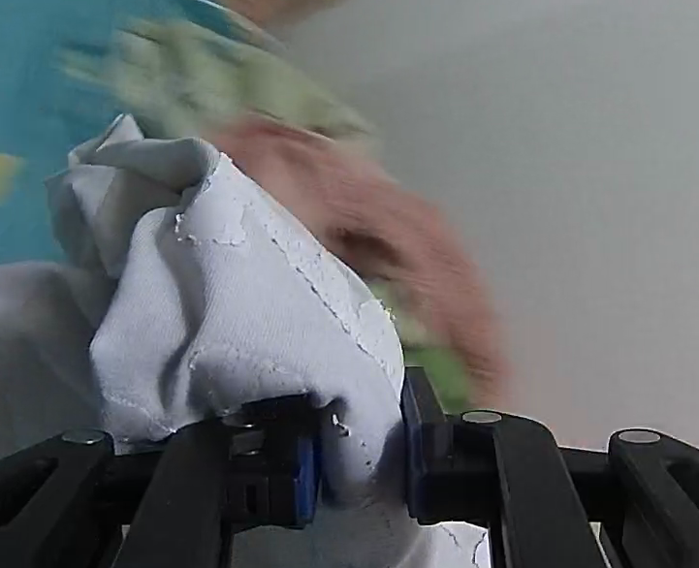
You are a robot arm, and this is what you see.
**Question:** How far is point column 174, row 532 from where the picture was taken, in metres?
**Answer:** about 0.074 m

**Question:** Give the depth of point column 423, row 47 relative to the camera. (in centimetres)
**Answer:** about 141.4 cm

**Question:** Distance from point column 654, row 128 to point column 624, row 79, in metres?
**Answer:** about 0.136 m

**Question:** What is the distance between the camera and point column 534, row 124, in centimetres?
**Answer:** about 121.6 cm

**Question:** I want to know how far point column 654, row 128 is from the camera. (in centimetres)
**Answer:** about 108.8 cm

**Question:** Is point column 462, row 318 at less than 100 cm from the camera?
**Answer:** yes

